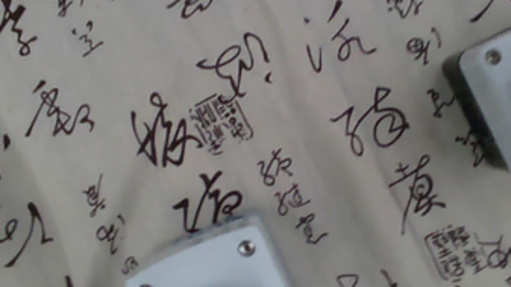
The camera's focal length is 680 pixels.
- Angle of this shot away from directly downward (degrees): 2 degrees
